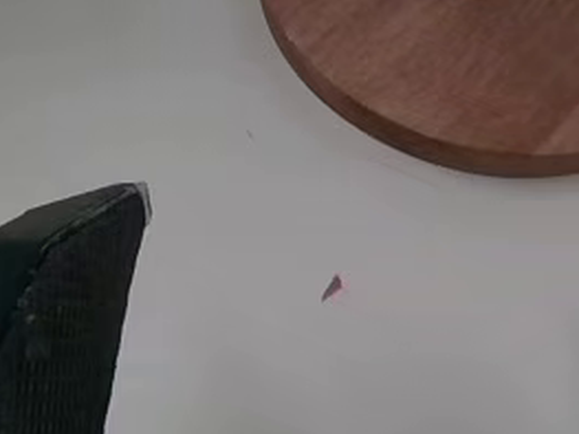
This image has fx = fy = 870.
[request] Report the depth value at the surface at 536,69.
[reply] Approximately 0.210 m.
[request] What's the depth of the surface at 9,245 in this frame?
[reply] Estimated at 0.079 m.
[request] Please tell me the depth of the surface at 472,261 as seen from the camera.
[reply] 0.195 m.
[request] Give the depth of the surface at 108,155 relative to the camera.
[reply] 0.204 m, roughly.
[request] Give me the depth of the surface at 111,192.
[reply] Approximately 0.100 m.
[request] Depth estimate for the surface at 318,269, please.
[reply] 0.192 m or so.
